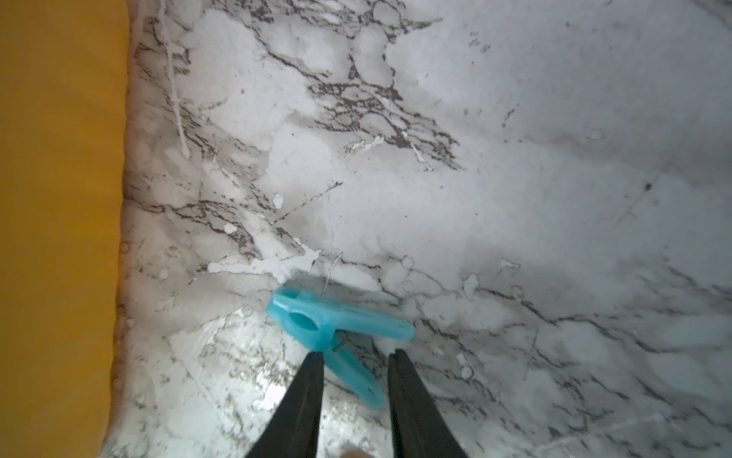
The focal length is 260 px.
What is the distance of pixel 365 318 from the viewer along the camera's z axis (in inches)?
3.89

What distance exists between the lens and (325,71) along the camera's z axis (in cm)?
10.8

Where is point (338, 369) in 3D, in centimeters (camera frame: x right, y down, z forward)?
(-0.7, 5.4, 10.2)

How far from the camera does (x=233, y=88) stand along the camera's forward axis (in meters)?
0.109

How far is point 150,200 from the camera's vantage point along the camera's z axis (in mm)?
111

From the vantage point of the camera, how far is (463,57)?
0.344 feet

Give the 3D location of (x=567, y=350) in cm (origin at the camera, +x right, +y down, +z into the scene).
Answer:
(8.4, 4.7, 10.2)

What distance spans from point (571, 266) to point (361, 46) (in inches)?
4.69

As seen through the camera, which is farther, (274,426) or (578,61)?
(578,61)

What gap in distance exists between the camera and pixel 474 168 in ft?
0.342

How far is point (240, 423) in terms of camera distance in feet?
0.353

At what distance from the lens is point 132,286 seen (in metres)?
0.110

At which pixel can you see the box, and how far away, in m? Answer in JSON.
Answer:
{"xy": [59, 198], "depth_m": 0.080}

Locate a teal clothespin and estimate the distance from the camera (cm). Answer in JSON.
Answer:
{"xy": [317, 317], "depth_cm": 9.7}

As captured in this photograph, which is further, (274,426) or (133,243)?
(133,243)

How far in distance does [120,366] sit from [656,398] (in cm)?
21.9

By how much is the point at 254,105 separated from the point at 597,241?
0.490 ft

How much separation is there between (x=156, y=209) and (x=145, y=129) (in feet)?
0.108
